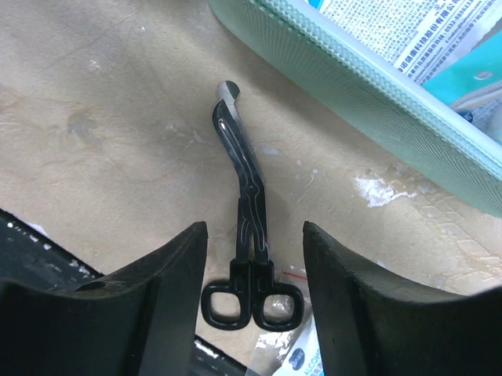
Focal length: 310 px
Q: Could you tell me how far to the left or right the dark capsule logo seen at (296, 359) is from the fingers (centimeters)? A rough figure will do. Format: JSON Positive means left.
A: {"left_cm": -3}
